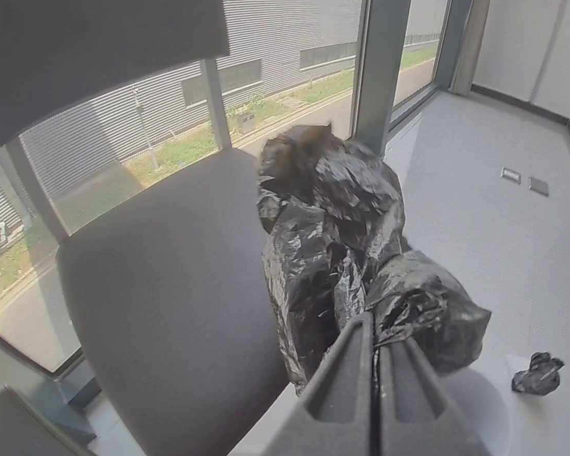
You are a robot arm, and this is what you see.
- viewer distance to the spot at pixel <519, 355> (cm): 53.7
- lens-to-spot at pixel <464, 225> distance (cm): 88.5
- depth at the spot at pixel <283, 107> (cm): 82.4
